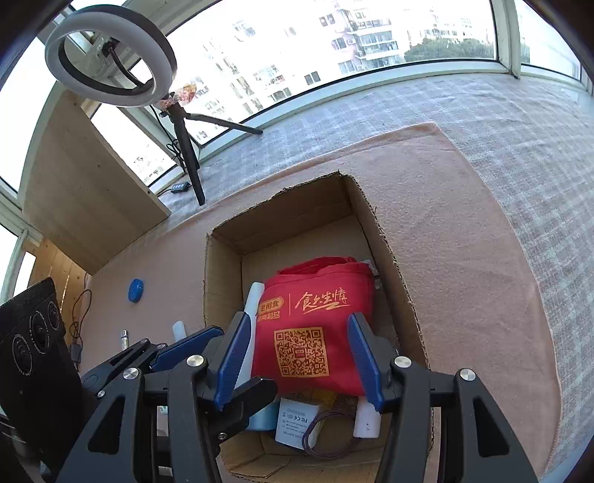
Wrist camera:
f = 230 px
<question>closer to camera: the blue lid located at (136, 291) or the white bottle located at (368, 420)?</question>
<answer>white bottle</answer>
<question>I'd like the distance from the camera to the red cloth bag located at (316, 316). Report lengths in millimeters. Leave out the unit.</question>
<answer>154</answer>
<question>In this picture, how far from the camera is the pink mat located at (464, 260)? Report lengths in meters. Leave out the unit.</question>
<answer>0.182</answer>
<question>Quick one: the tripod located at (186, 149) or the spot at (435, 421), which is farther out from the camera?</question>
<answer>tripod located at (186, 149)</answer>
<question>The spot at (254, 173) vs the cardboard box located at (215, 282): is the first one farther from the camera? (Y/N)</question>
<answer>Y.</answer>
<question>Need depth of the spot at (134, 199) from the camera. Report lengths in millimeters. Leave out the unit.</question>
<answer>397</answer>
